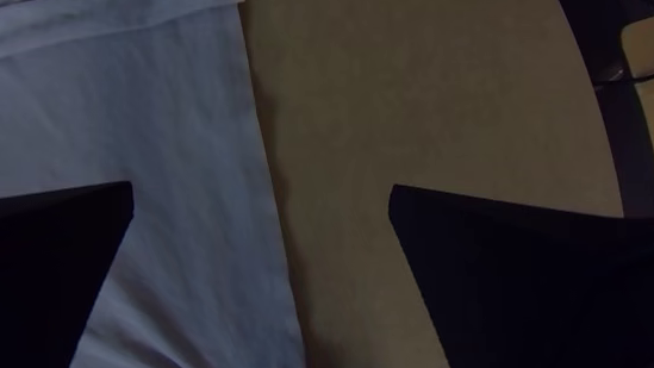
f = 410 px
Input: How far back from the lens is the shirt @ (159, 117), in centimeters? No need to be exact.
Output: Around 27 centimeters.
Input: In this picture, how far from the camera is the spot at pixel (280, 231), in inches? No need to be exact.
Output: About 11 inches from the camera.
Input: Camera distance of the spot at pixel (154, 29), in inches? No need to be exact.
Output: The camera is 11 inches from the spot at pixel (154, 29).
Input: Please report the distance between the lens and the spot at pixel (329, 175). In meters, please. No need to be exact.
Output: 0.28 meters or so.
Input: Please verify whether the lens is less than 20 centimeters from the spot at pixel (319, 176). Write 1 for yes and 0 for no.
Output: 0
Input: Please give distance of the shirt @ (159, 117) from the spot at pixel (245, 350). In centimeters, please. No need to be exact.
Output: roughly 18 centimeters
